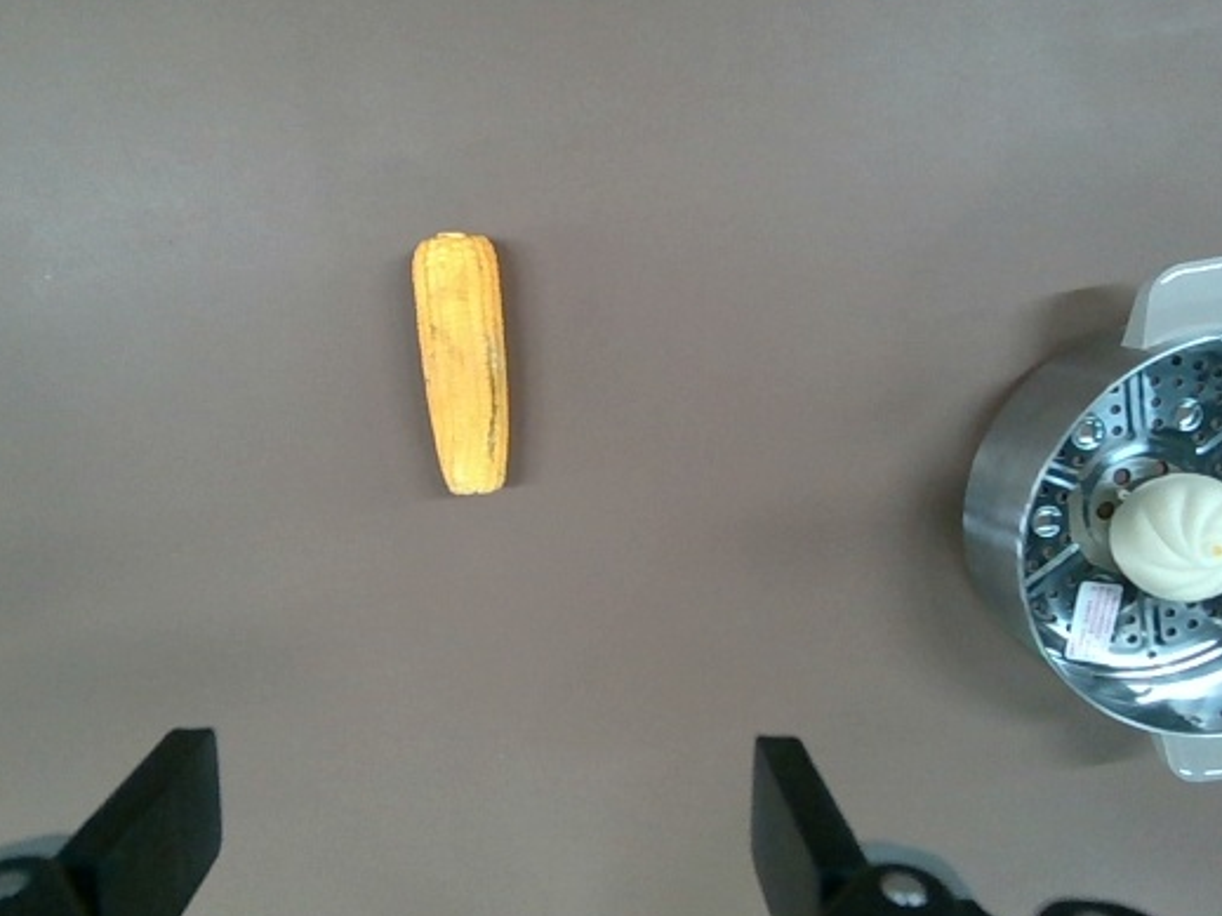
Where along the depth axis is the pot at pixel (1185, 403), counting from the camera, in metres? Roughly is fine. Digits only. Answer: 0.57
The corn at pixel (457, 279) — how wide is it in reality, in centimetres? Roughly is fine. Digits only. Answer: 5
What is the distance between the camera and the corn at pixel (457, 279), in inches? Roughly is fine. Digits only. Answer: 20
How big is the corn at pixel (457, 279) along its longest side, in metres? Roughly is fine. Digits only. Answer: 0.15
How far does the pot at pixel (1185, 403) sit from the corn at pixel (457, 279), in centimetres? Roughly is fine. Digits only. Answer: 46
